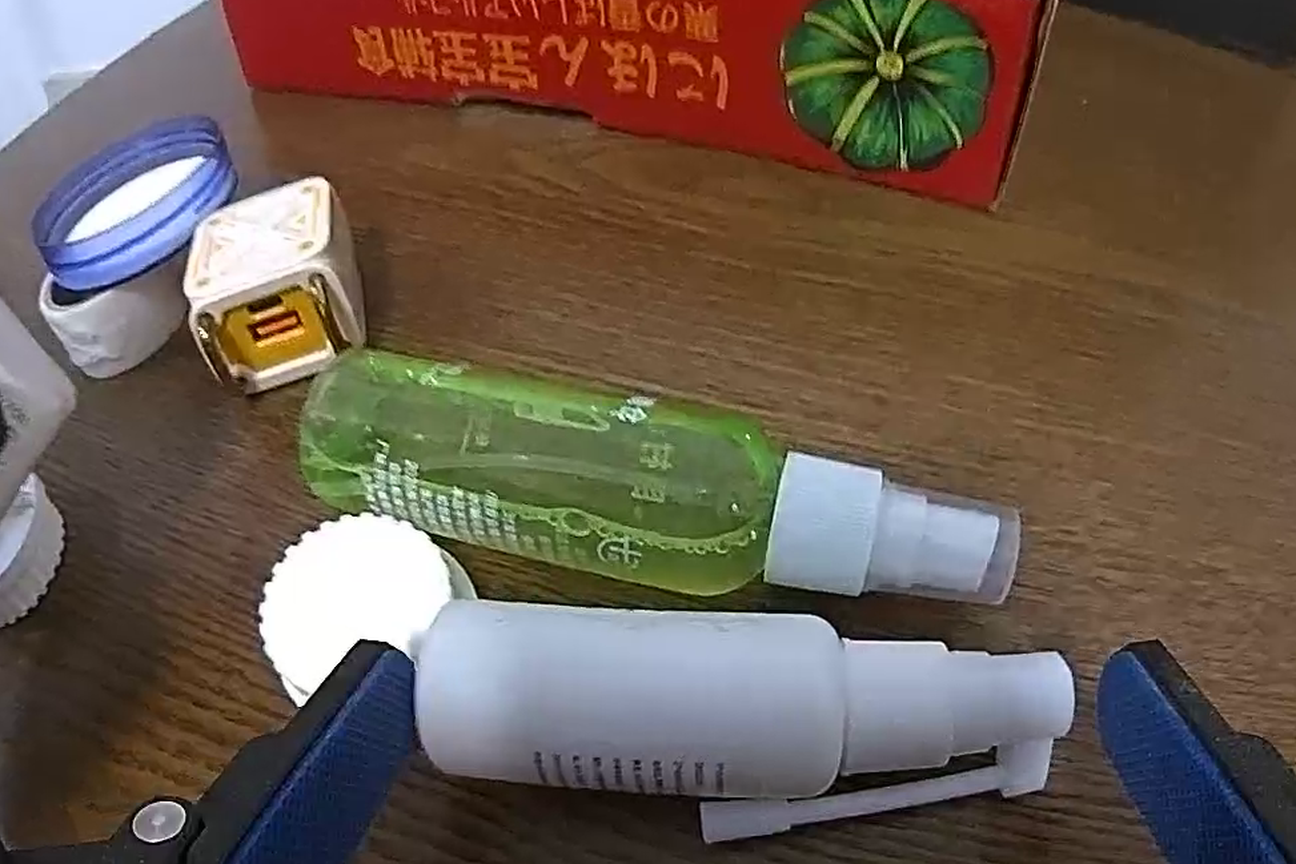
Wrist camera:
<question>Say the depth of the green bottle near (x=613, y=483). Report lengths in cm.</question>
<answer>12.7 cm</answer>
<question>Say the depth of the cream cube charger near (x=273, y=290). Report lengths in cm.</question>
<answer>15.8 cm</answer>
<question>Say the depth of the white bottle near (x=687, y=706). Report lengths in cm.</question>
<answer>10.4 cm</answer>
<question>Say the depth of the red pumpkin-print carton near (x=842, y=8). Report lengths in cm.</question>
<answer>19.4 cm</answer>
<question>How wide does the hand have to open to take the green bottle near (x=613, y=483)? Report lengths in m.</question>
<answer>0.031 m</answer>
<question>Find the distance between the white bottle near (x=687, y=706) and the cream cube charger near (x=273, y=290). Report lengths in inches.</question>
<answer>5.1 in</answer>
